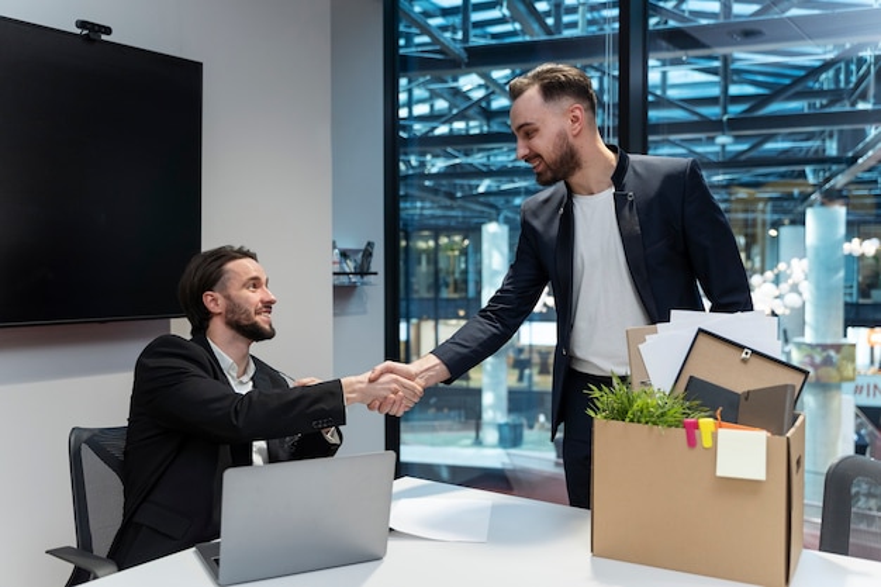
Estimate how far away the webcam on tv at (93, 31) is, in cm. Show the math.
Opposite edges: (74, 24), (112, 34)
Physical size parallel to the image plane ≈ 11.7 cm
Size in pixels = sqrt((112 - 74)^2 + (34 - 24)^2) = 39 px
Focal length ≈ 880 px
Distance = focal length * physical size / size in pixels = 880 * 11.7 / 39 = 264.0 cm
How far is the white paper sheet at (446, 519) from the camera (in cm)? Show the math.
Opposite edges: (390, 514), (490, 521)
Physical size parallel to the image plane ≈ 20.2 cm
Size in pixels = sqrt((490 - 390)^2 + (521 - 514)^2) = 100 px
Distance = focal length * physical size / size in pixels = 880 * 20.2 / 100 = 177.8 cm
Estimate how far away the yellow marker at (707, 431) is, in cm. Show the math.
Opposite edges: (707, 417), (708, 448)
Physical size parallel to the image plane ≈ 5.0 cm
Size in pixels = sqrt((708 - 707)^2 + (448 - 417)^2) = 31 px
Distance = focal length * physical size / size in pixels = 880 * 5.0 / 31 = 141.9 cm
